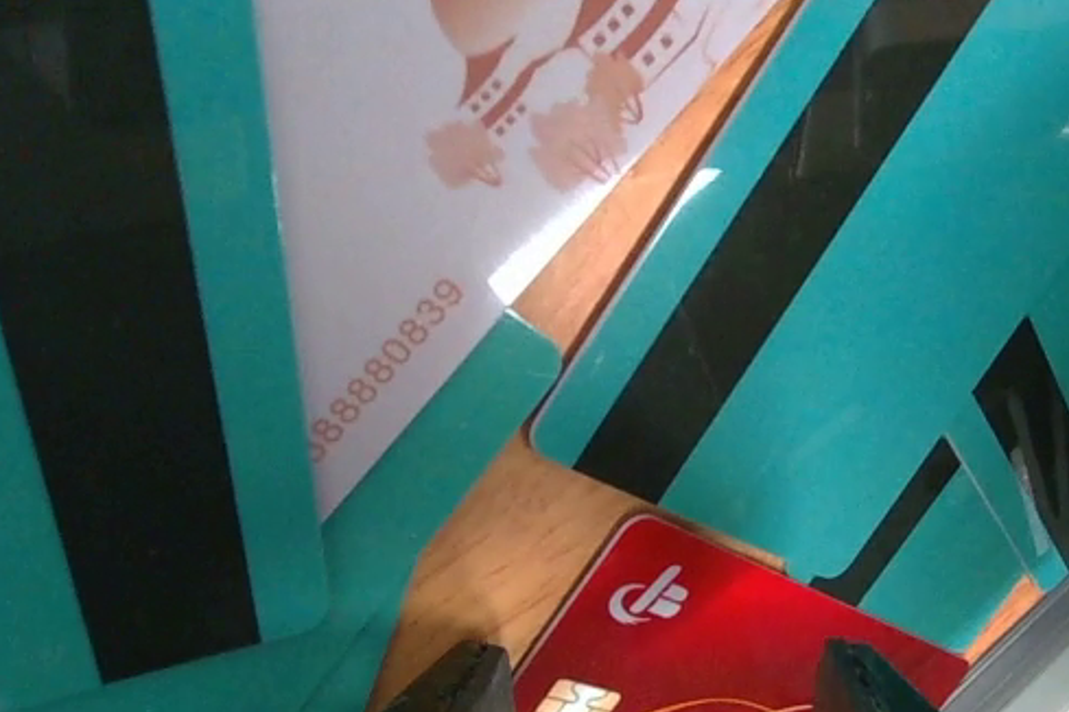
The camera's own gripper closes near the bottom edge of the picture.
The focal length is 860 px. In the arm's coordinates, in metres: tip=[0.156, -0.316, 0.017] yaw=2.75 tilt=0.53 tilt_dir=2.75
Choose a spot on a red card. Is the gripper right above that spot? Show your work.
Red card: pixel (665, 691)
Where the gripper would land: (621, 634)
Error right in the picture ≈ 0.006 m
Error up in the picture ≈ -0.013 m
Picture right, in the arm's axes = (cos(yaw), sin(yaw)) = (cos(2.75), sin(2.75)) = (-0.924, 0.382)
Picture up, in the arm's axes = (-sin(yaw), cos(yaw)) = (-0.382, -0.924)
Move = error right * picture right + error up * picture up = 0.006 * (-0.924, 0.382) + (-0.013) * (-0.382, -0.924) = (-0.001, 0.014) m
Target = tip + move = (0.156, -0.316) + (-0.001, 0.014) = (0.155, -0.302) m
Length of the move = sqrt((-0.001)^2 + 0.014^2) = 0.014 m
Lined up (within 0.02 m)? 0.014 < 0.02, so yes
